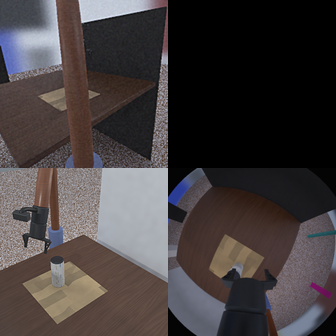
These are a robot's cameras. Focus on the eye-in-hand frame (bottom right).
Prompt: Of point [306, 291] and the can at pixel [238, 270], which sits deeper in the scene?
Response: point [306, 291]

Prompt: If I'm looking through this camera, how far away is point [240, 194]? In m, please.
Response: about 0.314 m

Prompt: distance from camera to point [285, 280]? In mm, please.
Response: about 1090 mm

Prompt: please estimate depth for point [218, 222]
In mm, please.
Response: about 322 mm

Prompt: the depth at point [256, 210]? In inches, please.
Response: about 13.0 in

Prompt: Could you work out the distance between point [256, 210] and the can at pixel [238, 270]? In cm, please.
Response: about 35.6 cm

